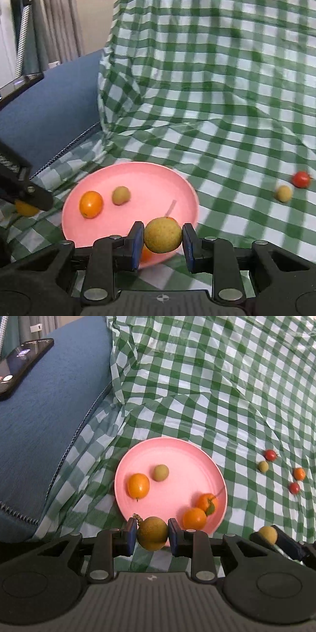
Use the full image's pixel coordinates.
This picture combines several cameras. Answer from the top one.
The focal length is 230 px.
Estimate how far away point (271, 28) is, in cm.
45.8
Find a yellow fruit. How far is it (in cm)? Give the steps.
Location: (163, 235)
Edge pixels: (161, 216), (164, 253)
Size in pixels = √((164 - 161)² + (253 - 216)²) = 37 px
Physical size ≈ 2.2 cm
Depth = focal length × physical size / size in pixels = 230 × 2.2 / 37 = 13.7 cm
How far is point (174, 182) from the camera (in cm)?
36.0
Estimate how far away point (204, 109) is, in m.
0.546
